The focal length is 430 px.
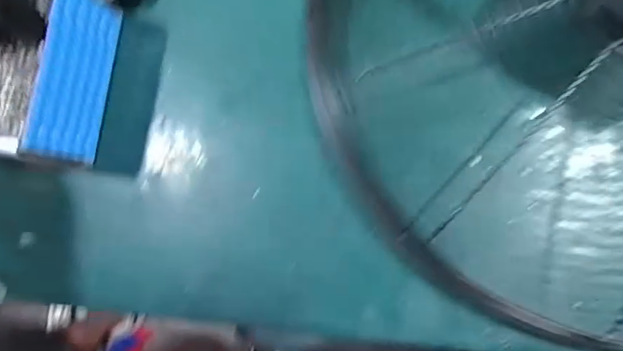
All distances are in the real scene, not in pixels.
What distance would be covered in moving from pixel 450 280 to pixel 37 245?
438mm

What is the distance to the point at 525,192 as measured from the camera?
0.303 meters

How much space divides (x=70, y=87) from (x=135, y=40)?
0.243 feet

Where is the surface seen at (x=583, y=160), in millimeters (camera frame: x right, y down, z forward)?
(189, -10, 296)

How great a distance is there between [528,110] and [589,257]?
0.109 m

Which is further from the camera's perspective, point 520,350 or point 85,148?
point 85,148

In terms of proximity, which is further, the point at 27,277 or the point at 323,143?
the point at 27,277

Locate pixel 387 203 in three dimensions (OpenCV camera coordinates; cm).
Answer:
(5.6, 2.1, 31.9)

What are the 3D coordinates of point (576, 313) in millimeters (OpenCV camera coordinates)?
(179, 93, 286)

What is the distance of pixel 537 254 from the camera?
297 mm

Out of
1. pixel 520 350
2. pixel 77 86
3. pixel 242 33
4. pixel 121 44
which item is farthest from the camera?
pixel 242 33

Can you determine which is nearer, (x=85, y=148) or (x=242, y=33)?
(x=85, y=148)

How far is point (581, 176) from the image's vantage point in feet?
0.970

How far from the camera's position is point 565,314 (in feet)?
0.942

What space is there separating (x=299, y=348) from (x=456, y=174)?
0.253 m

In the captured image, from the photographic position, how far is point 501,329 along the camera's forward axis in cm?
29.6

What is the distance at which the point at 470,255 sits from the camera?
1.008 ft

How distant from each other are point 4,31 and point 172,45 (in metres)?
0.118

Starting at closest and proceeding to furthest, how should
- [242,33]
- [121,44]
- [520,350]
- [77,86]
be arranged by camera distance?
[520,350] < [77,86] < [121,44] < [242,33]

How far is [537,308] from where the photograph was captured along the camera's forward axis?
29.2cm

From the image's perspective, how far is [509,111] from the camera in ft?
0.992

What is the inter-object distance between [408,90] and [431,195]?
0.255ft

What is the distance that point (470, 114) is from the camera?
12.10 inches
